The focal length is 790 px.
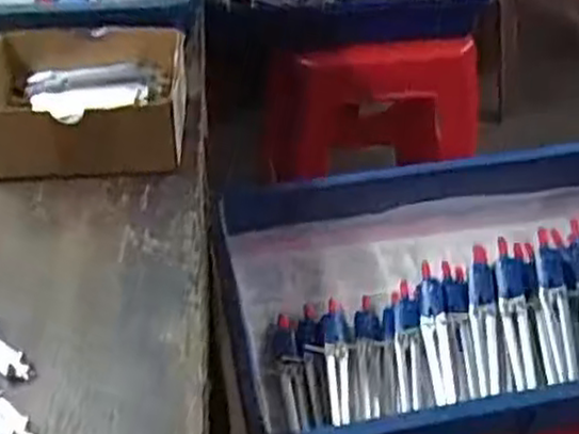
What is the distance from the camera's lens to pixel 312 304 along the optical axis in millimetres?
735

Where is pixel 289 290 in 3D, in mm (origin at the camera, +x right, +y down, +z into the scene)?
(0, 69, 747)

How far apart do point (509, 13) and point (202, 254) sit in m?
1.19

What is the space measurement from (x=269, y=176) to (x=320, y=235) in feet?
2.19

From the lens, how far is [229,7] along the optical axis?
101.5cm

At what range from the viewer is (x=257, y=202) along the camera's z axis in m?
0.75

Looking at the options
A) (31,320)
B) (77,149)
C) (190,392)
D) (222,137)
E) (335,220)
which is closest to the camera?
(190,392)

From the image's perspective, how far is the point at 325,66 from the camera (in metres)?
1.10

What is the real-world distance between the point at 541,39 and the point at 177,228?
1.34 meters

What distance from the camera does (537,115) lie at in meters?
1.67

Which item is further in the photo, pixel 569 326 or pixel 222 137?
pixel 222 137

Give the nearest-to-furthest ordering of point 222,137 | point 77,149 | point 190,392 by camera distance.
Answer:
1. point 190,392
2. point 77,149
3. point 222,137

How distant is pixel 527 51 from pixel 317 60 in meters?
0.78

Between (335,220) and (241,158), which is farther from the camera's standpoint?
(241,158)

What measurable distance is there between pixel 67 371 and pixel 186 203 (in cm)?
16.4

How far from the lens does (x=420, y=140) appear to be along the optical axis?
1419 mm

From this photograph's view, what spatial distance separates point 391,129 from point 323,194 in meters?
0.63

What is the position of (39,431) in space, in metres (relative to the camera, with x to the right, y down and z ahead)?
(-0.146, 0.125, 0.469)

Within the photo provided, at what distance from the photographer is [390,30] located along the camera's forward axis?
43.29 inches

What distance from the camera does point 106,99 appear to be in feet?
2.23

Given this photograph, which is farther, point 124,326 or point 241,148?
point 241,148

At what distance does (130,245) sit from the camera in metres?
0.58

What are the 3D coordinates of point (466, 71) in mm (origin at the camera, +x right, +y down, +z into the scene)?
(267, -219, 1175)
